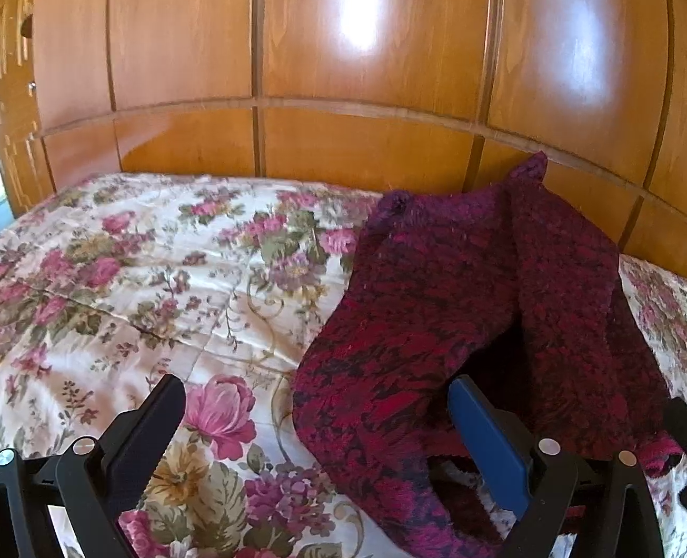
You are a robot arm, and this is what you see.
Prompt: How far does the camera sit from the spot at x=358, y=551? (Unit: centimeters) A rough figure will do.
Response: 13 cm.

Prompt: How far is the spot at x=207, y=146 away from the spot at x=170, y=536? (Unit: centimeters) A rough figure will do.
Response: 63 cm.

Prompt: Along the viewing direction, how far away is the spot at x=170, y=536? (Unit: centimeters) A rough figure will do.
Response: 12 cm.

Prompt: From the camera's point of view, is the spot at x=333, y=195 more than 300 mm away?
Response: Yep.

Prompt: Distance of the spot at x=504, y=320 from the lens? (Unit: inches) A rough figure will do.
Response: 8 in.

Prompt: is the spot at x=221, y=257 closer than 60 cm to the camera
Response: Yep.

